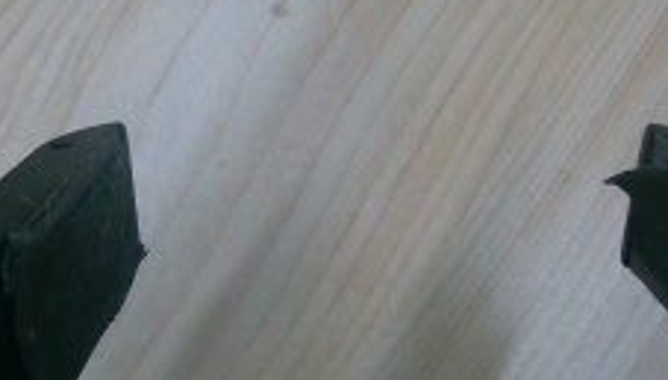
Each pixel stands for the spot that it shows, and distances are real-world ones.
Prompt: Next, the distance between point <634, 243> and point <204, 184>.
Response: 0.082 m

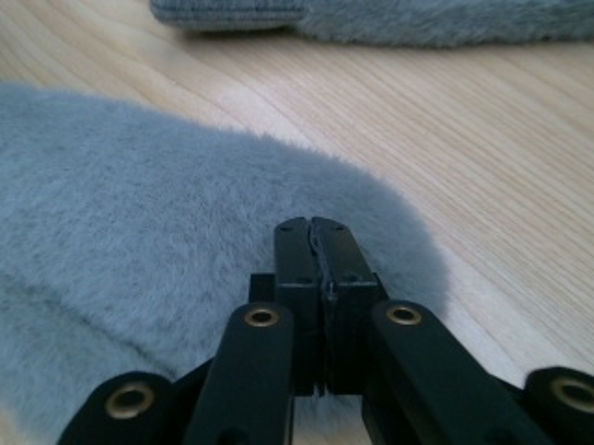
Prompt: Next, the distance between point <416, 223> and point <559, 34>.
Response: 0.114 m

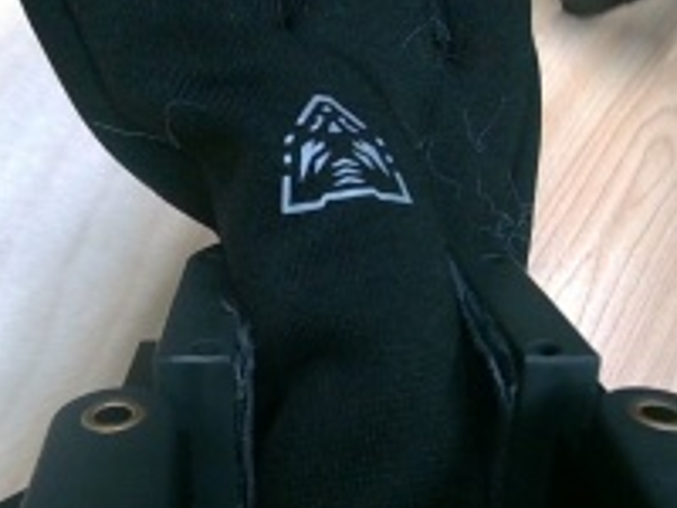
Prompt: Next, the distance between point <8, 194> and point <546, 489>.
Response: 0.161 m

